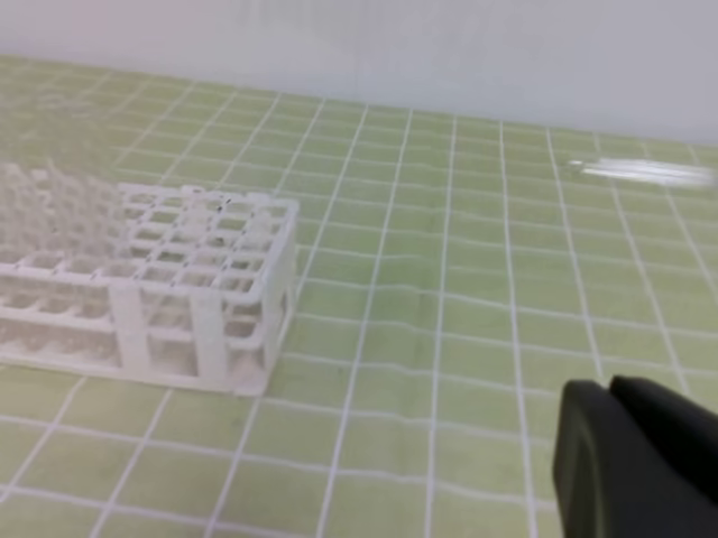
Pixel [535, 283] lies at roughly 462 millimetres from the camera.
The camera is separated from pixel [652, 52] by 655 millimetres.
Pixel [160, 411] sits 344 millimetres from the camera.
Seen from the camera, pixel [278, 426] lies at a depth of 341 millimetres.
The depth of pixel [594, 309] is 440 millimetres.
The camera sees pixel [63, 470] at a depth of 310 millimetres.
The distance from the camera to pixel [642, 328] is 425 millimetres.
